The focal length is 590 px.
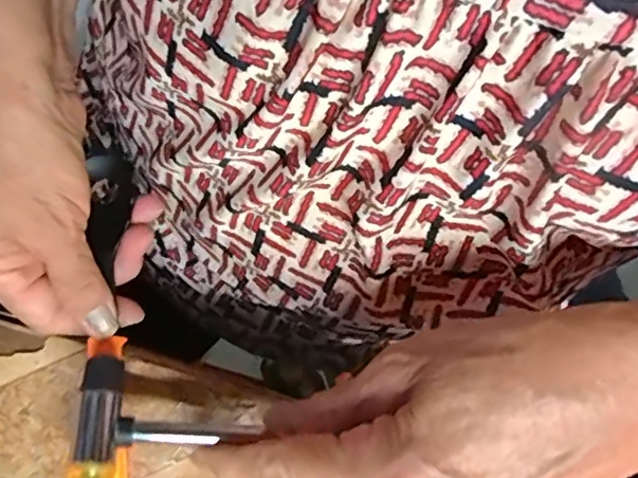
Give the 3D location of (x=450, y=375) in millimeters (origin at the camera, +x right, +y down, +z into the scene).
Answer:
(40, 44, 200)

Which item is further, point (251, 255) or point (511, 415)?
point (251, 255)

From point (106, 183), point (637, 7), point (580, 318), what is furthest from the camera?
point (106, 183)

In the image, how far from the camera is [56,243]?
8.99 inches

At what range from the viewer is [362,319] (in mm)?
288

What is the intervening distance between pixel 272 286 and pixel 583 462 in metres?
0.151

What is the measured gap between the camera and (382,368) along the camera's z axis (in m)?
0.216

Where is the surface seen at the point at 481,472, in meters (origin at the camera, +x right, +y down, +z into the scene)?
(0.048, 0.071, 0.191)

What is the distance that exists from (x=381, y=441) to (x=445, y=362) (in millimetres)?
34

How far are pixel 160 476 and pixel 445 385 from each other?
5.54 inches

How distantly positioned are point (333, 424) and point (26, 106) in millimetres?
172

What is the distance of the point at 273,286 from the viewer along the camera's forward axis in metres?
0.299

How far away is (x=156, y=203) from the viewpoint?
0.918ft

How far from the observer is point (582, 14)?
0.542 ft

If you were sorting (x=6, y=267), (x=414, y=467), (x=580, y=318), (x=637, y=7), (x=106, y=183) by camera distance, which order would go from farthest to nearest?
(x=106, y=183) → (x=6, y=267) → (x=580, y=318) → (x=414, y=467) → (x=637, y=7)

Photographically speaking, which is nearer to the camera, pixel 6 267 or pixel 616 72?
pixel 616 72

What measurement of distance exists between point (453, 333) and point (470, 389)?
0.024 meters

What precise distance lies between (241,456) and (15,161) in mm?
144

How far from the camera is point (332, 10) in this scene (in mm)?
174

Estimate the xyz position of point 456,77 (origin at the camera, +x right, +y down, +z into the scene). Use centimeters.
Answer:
(3.9, -4.7, 18.4)

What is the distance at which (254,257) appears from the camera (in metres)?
0.291

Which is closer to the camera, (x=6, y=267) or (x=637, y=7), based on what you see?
(x=637, y=7)

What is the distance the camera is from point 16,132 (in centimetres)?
21.6
